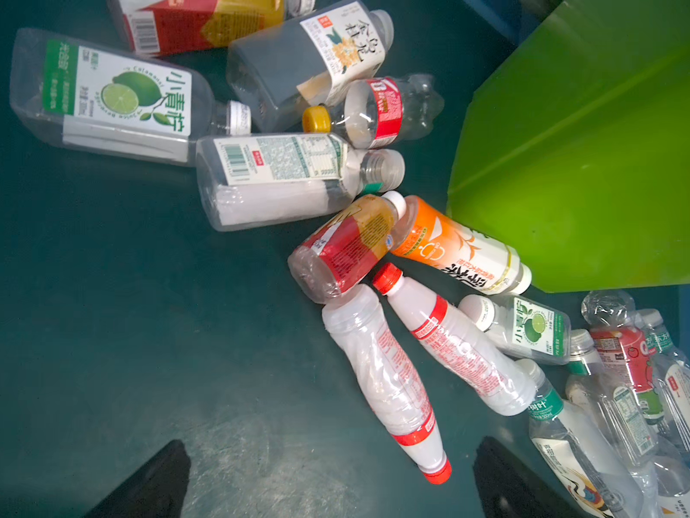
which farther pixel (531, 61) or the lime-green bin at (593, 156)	Pixel (531, 61).
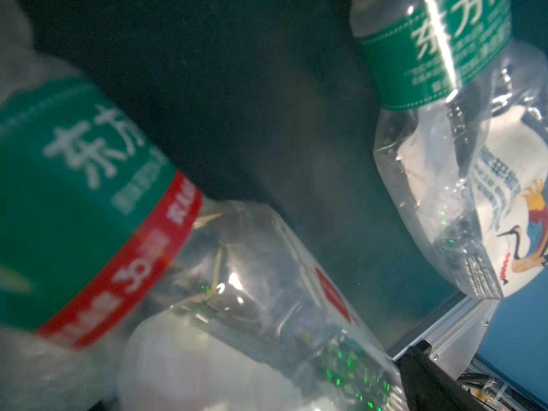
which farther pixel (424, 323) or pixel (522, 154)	Pixel (424, 323).
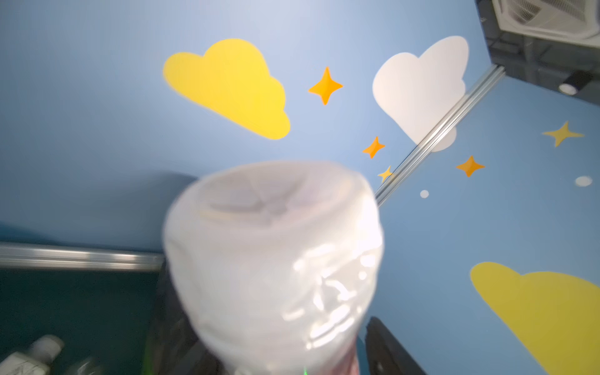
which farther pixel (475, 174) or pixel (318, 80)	Pixel (475, 174).
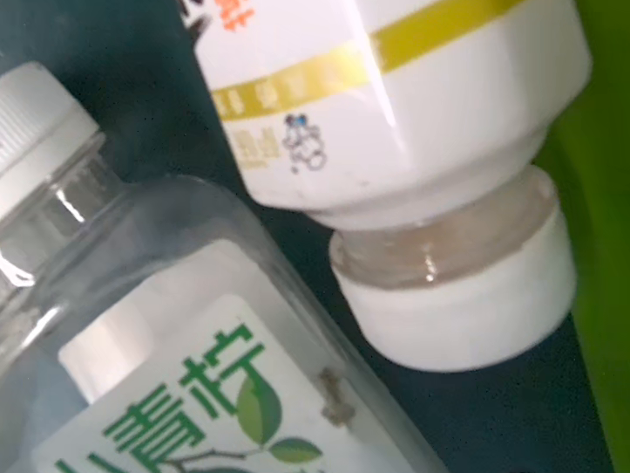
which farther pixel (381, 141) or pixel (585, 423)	Pixel (585, 423).
